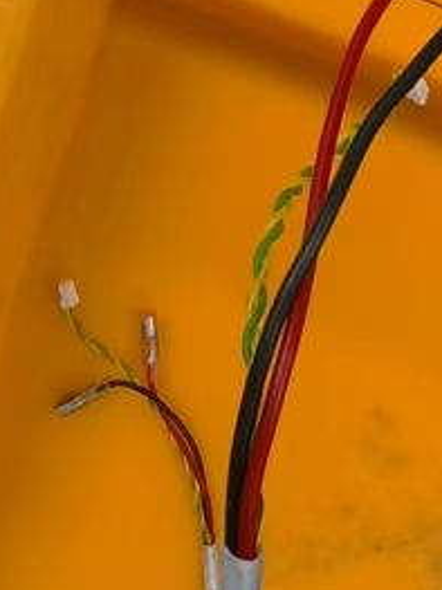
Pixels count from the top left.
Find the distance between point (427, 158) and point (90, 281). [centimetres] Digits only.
11.4
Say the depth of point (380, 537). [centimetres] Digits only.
30.3
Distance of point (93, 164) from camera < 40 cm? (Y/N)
Y.
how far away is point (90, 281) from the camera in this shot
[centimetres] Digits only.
28.9
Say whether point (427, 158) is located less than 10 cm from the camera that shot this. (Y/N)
N.
